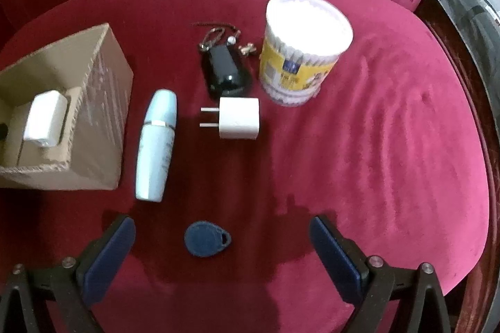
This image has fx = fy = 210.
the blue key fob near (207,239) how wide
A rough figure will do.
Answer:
35 millimetres
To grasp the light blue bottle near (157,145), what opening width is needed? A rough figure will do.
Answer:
27 millimetres
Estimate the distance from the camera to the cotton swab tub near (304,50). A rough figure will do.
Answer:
112 millimetres
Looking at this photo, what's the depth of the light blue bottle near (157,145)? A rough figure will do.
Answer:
151 millimetres
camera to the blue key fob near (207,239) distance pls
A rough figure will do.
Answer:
146 millimetres
